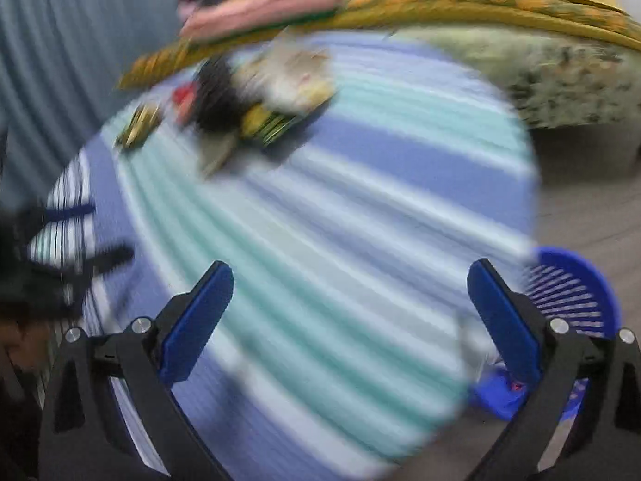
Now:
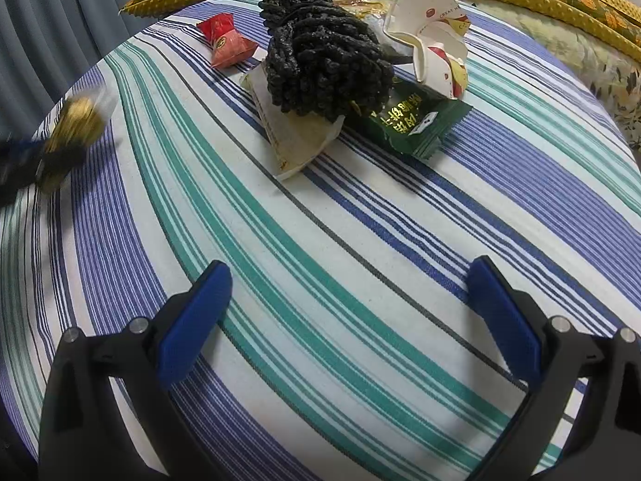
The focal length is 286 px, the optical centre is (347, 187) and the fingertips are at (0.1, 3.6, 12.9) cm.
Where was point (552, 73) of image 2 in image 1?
[433, 67]
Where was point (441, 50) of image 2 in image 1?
[305, 78]
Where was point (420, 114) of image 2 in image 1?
[286, 124]
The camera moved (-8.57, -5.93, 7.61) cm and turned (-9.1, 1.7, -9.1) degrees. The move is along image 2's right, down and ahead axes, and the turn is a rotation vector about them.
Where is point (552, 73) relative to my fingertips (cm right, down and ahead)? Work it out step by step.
Match in image 1: (433, 67)
Lens distortion: too large to triangulate
Estimated depth ≈ 20.9 cm
Right of the camera ≈ 20.0 cm
Down from the camera ≈ -11.1 cm
From the fingertips = (right, down, depth) - fingertips = (20.0, -11.1, 20.9) - (0.1, 3.6, 12.9) = (19.9, -14.7, 8.0) cm
Is that point where the fingertips would close? no
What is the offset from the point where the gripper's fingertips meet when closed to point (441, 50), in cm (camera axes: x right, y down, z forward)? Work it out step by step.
Match in image 1: (305, 78)
Lens distortion: too large to triangulate
Estimated depth ≈ 15.6 cm
Right of the camera ≈ 5.8 cm
Down from the camera ≈ -8.5 cm
From the fingertips = (right, down, depth) - fingertips = (5.8, -8.5, 15.6) - (0.1, 3.6, 12.9) = (5.7, -12.1, 2.7) cm
Is that point where the fingertips would close? no
